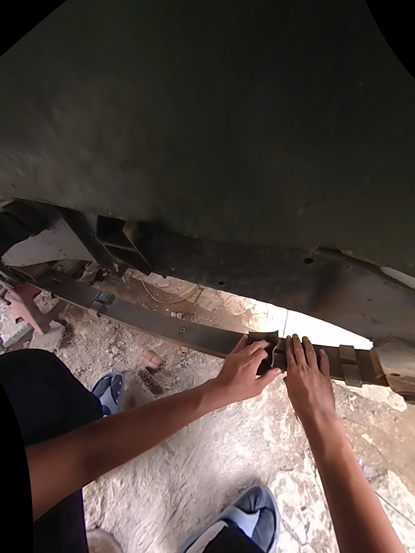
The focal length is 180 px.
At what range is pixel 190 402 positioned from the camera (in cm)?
32.7

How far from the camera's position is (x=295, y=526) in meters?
0.450

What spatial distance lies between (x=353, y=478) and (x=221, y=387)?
199mm

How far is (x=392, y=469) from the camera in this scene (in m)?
0.533

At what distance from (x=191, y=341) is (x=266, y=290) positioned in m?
0.336

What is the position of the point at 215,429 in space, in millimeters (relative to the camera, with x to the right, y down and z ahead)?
(26, 474, 566)

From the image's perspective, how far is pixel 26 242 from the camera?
276 millimetres

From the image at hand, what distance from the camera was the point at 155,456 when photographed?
20.60 inches

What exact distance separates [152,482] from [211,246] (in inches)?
26.68

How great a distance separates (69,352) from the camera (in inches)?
26.89

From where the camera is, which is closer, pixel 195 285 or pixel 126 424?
pixel 126 424

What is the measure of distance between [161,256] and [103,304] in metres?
0.395

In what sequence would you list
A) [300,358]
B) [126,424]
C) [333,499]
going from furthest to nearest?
1. [300,358]
2. [126,424]
3. [333,499]

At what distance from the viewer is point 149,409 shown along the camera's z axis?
0.310 metres

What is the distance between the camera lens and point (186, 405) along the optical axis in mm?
323

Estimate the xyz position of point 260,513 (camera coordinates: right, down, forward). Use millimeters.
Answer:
(126, 568, 438)

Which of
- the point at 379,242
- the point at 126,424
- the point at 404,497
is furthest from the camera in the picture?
the point at 404,497

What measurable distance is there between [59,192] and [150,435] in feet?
1.156

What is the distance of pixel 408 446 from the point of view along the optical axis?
565mm

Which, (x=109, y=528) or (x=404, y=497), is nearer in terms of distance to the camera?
(x=109, y=528)

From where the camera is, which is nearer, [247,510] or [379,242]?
[379,242]

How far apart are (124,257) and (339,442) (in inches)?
14.77

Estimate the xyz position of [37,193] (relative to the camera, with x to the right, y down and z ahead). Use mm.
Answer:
(-144, -70, 154)
